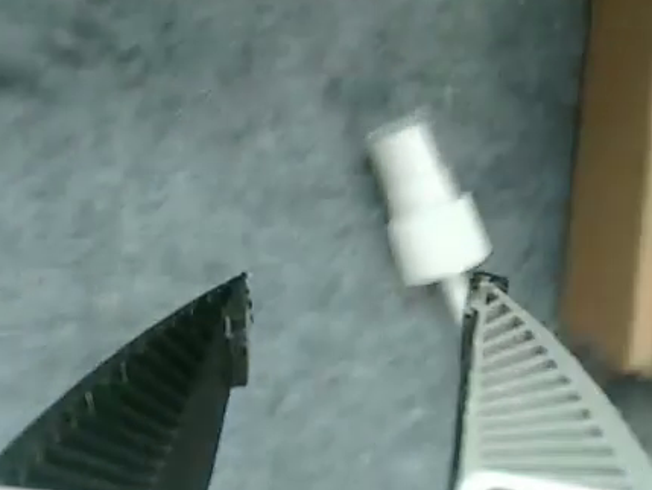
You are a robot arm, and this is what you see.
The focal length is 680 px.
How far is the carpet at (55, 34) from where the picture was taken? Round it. about 0.18 metres
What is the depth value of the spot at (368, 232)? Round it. about 0.19 metres
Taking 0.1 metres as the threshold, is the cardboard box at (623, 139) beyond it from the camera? yes
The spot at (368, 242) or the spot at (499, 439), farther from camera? the spot at (368, 242)
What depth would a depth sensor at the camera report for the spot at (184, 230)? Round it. about 0.19 metres
